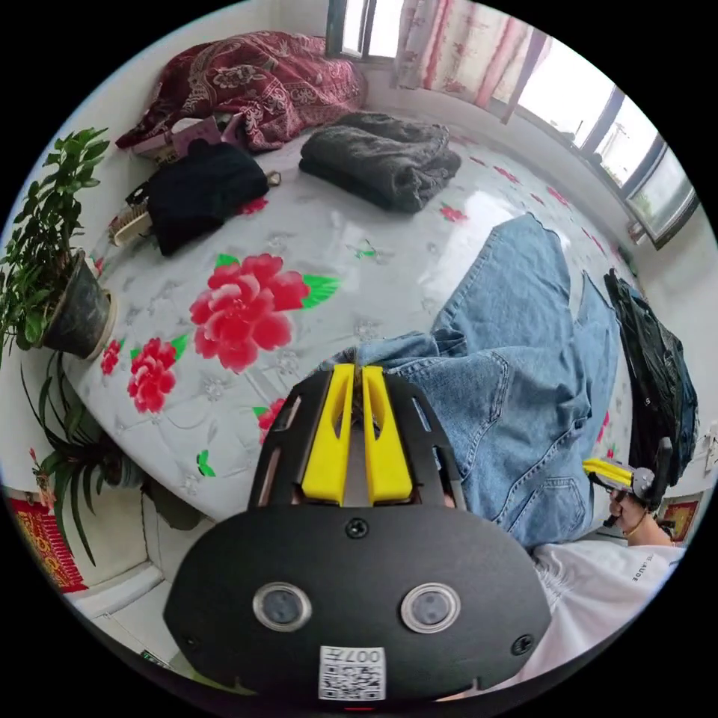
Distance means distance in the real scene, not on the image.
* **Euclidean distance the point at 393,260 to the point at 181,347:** 15.7 inches
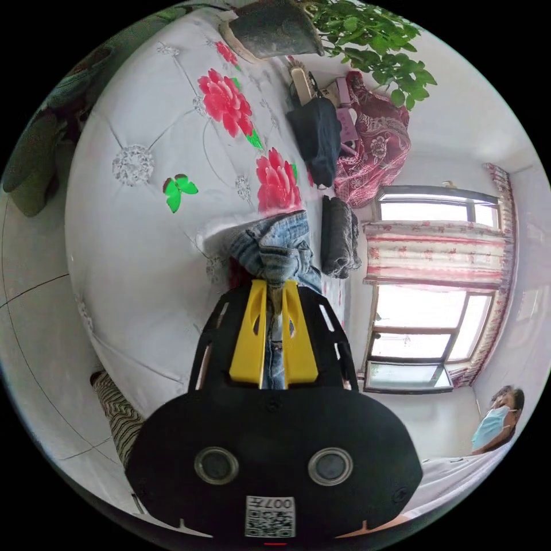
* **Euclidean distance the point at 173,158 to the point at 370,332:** 101.6 inches
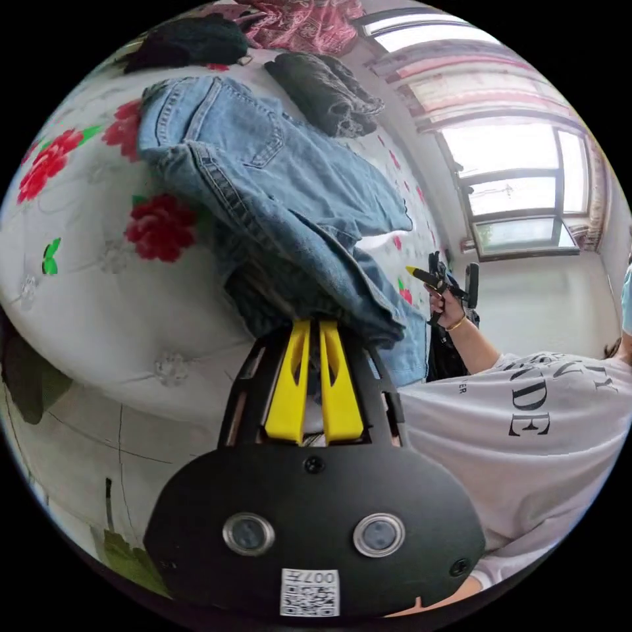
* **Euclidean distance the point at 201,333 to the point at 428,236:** 60.7 inches
